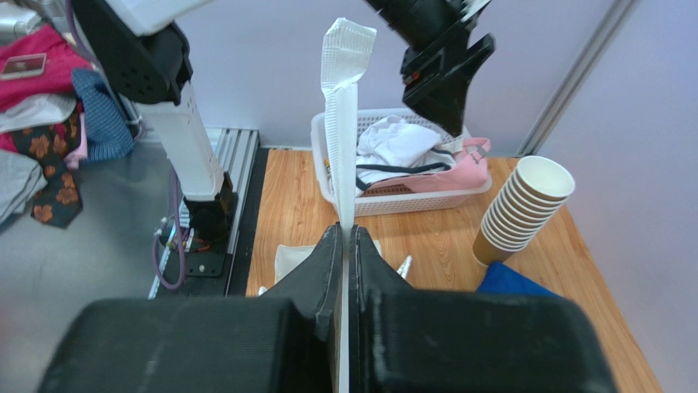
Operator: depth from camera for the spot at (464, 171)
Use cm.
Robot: 67.0 cm
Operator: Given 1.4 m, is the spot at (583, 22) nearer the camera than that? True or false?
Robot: True
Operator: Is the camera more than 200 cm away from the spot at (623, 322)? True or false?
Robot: False
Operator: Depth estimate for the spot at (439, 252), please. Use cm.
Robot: 71.9 cm
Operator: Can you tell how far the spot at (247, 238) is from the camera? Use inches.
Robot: 28.1 in
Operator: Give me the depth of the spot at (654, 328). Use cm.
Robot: 59.7 cm
